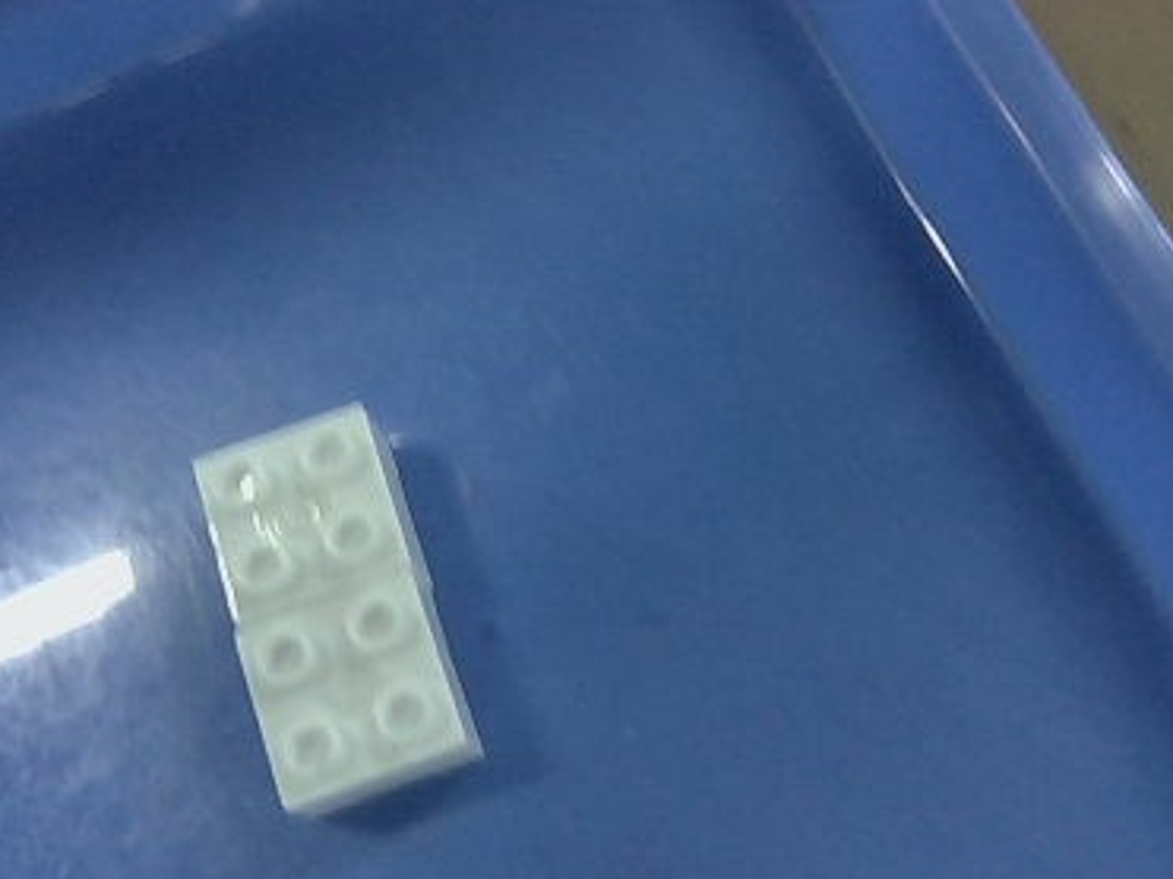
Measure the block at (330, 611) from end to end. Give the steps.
Actual size: about 6.5 cm
Edge pixels: (275, 433), (385, 789)
Apparent size = sqrt((385 - 275)^2 + (789 - 433)^2) = 373 px
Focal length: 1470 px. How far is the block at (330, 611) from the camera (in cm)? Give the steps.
Distance = focal length * actual size / apparent size = 1470 * 6.5 / 373 = 25.6 cm
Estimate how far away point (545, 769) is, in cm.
25.9
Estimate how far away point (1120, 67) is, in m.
0.292
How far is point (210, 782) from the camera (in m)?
0.262
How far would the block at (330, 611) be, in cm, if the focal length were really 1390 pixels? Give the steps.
Distance = focal length * actual size / apparent size = 1390 * 6.5 / 373 = 24.2 cm
